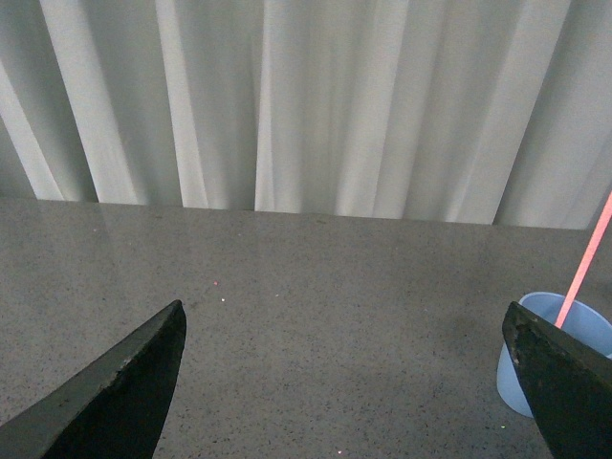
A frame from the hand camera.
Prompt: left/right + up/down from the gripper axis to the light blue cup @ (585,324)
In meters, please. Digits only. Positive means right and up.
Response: (+0.247, -0.174)

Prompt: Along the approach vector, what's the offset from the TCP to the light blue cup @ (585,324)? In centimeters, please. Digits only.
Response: 17.9

